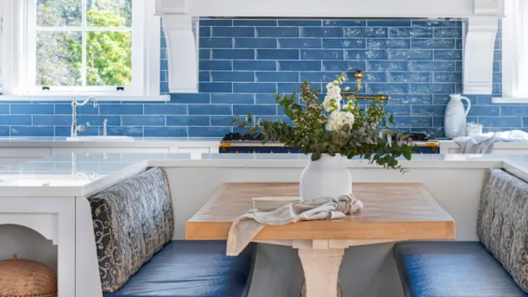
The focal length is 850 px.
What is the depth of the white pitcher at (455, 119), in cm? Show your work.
Endpoints: (460, 94), (451, 139)
True span: about 31.0 cm
Span in the image = sqrt((460 - 451)^2 + (139 - 94)^2) = 46 px
Distance from the camera = focal length * true span / span in the image = 850 * 31.0 / 46 = 572.8 cm
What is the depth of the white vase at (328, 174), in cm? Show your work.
Endpoints: (299, 181), (352, 181)
True span: about 20.1 cm
Span in the image = 352 - 299 = 53 px
Distance from the camera = focal length * true span / span in the image = 850 * 20.1 / 53 = 322.4 cm
